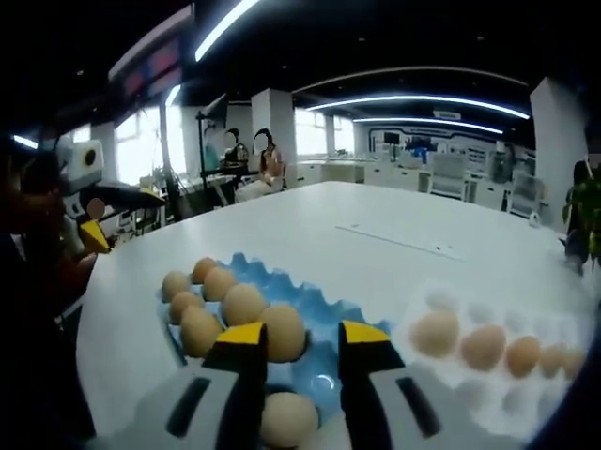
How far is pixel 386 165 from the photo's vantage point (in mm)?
2295

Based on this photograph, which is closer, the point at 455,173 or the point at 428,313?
the point at 428,313

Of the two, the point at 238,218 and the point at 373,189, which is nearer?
the point at 238,218

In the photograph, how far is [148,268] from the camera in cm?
29.8

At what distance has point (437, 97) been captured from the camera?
2859 millimetres

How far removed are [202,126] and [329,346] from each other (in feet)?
6.953

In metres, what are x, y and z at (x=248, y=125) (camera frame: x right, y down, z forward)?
(-1.401, -2.732, 4.392)

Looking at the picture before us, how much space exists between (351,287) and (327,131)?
635.3cm

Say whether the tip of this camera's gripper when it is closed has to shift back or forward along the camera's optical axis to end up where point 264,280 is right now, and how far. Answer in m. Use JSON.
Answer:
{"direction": "forward", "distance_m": 0.110}

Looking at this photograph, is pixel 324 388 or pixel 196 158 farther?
pixel 196 158

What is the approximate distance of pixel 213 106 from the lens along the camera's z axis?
4.690 ft

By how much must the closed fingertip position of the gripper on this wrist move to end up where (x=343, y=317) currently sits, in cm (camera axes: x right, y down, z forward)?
(2.7, 2.6, 4.4)

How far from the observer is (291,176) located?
3694 millimetres

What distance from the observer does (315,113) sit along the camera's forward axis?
529.1 cm

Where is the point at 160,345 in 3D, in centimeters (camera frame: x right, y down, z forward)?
(-15.9, 12.7, 14.8)

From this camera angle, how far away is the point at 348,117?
5.684 meters

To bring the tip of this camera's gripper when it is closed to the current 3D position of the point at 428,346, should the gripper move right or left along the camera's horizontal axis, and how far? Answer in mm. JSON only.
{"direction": "right", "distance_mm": 86}

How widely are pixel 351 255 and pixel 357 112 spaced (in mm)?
6821

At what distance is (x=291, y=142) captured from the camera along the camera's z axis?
4.320m

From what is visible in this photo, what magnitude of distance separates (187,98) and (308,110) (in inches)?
136.04

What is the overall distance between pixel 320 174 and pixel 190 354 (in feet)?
10.525

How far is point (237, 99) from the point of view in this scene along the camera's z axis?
155.92 inches

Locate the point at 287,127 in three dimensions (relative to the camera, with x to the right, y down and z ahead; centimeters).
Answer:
(-35.1, -239.5, 410.1)

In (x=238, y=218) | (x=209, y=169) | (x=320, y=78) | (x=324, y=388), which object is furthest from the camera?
(x=320, y=78)

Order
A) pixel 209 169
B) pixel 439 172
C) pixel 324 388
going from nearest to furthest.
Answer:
pixel 324 388 < pixel 209 169 < pixel 439 172

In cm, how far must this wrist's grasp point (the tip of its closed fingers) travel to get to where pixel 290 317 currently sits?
2.4

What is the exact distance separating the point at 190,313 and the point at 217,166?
1780mm
